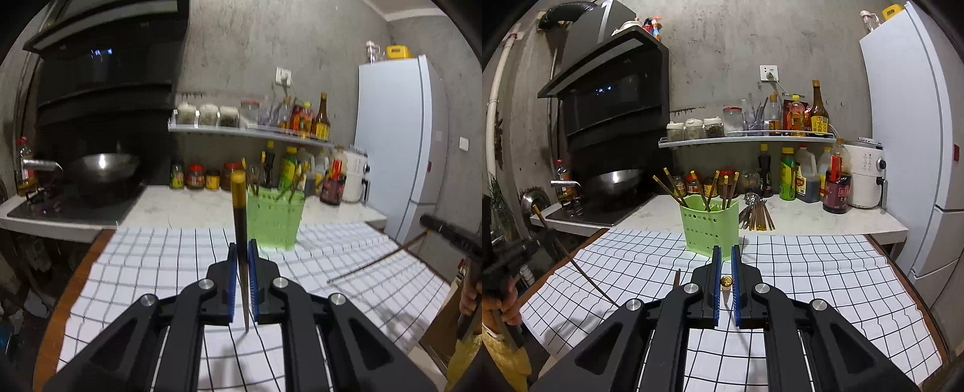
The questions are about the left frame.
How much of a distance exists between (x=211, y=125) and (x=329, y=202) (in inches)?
25.15

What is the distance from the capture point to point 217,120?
73.2 cm

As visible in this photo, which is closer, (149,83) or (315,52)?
(149,83)

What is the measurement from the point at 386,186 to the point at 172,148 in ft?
3.673

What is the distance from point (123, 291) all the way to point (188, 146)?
696 mm

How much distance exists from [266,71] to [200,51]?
0.342 metres

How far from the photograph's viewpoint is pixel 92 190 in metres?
0.520

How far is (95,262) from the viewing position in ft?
0.961

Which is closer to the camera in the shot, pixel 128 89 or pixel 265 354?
pixel 265 354

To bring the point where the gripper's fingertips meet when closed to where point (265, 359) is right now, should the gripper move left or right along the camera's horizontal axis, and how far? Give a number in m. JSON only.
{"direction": "right", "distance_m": 0.033}

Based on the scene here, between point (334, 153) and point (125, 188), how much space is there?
3.078ft

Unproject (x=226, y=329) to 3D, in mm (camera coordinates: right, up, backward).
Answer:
(-20, -186, -229)

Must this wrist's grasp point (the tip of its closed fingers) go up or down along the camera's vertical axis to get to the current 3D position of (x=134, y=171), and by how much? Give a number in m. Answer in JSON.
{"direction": "up", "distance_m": 0.158}

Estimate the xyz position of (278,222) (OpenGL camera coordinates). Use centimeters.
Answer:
(9.0, -4.5, -43.3)

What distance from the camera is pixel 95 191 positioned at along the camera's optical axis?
1.735 feet

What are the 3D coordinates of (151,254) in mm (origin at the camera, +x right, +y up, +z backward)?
(-196, -112, -367)

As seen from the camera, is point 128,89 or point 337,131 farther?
point 337,131

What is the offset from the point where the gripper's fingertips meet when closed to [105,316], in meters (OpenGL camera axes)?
(-0.210, -0.142, -0.059)

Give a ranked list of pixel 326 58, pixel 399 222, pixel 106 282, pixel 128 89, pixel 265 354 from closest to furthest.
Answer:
1. pixel 265 354
2. pixel 106 282
3. pixel 128 89
4. pixel 399 222
5. pixel 326 58

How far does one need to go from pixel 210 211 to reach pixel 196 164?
292 mm

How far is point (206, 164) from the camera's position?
0.862m

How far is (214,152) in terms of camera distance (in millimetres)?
849

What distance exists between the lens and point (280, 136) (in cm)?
76.0

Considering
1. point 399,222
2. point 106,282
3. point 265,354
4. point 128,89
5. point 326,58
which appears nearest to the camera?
point 265,354

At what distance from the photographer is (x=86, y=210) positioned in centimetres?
48.7

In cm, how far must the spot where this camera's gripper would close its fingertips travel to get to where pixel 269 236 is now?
32.9

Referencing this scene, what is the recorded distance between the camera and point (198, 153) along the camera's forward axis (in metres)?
0.833
